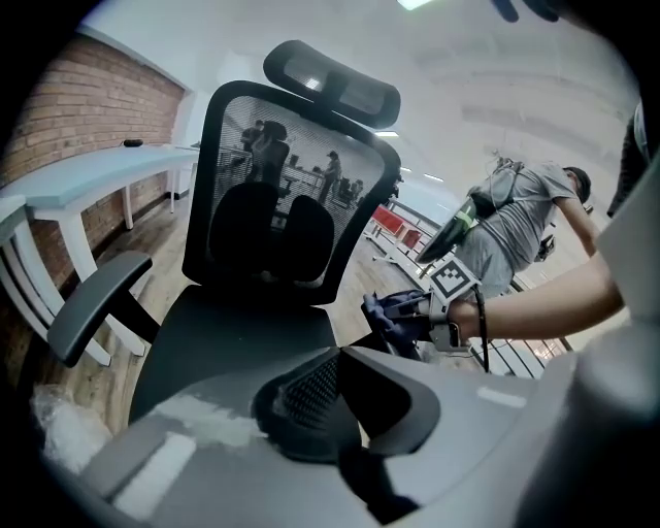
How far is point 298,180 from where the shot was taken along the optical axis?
0.338 meters

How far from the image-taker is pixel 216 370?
25.1 cm

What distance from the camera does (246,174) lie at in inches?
11.55

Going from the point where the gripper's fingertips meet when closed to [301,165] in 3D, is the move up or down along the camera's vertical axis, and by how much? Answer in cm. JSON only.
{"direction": "up", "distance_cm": 30.0}

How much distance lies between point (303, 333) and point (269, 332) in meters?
0.099

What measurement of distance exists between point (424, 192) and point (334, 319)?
468.6cm

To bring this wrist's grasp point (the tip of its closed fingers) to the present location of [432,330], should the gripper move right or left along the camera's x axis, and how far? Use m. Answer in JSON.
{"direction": "right", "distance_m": 0.170}

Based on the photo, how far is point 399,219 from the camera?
6.739ft

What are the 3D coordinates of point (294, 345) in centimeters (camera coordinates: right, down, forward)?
(-11.3, 21.1, 39.3)

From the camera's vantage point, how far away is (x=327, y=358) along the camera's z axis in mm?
91

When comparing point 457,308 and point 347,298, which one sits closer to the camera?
point 457,308

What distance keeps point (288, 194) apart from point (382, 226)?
2203mm

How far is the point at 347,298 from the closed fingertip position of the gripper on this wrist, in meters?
1.331

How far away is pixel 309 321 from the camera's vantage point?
0.484 meters

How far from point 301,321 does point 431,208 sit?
15.915ft

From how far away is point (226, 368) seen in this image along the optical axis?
0.875 ft

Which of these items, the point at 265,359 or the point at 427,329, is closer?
the point at 427,329

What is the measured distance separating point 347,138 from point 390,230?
76.86 inches

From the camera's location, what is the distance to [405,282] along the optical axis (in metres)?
2.264

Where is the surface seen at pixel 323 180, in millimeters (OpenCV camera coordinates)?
(-31, -219, 357)

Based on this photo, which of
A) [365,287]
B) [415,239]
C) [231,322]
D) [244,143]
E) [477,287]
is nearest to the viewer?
[477,287]

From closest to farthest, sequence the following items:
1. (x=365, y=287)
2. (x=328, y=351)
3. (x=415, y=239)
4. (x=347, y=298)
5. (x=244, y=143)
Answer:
1. (x=328, y=351)
2. (x=244, y=143)
3. (x=347, y=298)
4. (x=365, y=287)
5. (x=415, y=239)

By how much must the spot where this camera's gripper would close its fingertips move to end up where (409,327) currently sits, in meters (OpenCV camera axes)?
(0.141, 0.064, 0.175)

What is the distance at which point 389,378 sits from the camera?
0.211 feet

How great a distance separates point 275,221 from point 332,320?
0.943 m

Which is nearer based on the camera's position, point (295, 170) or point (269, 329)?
point (295, 170)

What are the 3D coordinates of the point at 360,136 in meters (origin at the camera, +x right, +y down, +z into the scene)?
(0.066, -0.352, 0.338)
